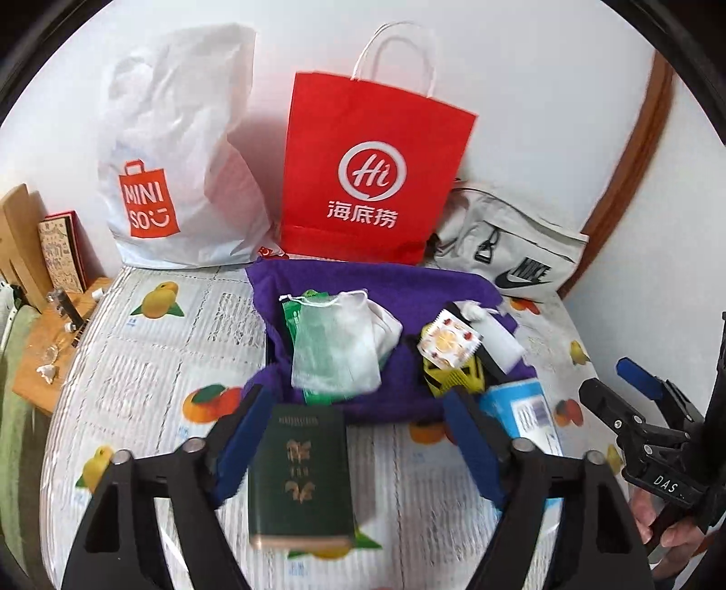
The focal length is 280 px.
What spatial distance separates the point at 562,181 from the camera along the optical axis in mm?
442

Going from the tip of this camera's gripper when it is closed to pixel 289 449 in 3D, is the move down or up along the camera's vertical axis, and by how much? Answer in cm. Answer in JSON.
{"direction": "down", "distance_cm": 6.7}

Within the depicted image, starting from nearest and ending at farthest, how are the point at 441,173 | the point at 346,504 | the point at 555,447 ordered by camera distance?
the point at 346,504
the point at 555,447
the point at 441,173

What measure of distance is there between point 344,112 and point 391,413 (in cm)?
33.3

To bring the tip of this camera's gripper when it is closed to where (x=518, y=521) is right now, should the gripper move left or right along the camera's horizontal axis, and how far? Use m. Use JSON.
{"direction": "right", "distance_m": 0.039}

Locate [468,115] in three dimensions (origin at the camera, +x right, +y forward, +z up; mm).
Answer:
(137, 260, 248)

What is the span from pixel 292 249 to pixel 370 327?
8.25 inches

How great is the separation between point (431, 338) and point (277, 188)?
13.77 inches

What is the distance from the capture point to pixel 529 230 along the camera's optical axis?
0.393 m

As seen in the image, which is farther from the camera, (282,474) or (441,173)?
(441,173)

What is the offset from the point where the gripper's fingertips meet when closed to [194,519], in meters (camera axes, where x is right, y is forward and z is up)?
(-0.038, -0.087, -0.013)

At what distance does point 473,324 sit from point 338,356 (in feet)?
0.615

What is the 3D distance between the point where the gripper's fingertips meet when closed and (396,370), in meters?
0.202

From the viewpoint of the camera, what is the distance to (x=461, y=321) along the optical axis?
0.330 m

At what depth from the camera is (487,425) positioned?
82mm

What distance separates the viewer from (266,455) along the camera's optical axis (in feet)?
0.599

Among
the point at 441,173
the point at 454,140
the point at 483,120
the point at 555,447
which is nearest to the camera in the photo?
the point at 555,447

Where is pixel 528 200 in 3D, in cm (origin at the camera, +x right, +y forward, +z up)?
(36.7, 48.2, 24.8)

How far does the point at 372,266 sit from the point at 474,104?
0.338 meters

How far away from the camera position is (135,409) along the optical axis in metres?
0.216

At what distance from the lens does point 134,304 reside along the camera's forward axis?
0.956 ft

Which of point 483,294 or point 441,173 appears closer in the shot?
point 441,173

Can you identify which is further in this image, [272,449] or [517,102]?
[517,102]

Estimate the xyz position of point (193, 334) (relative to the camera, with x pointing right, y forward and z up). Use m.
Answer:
(-0.197, 0.293, -0.023)

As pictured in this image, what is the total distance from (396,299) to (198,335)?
274 millimetres

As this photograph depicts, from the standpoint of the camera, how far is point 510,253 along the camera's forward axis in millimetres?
408

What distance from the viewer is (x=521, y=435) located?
9.39 inches
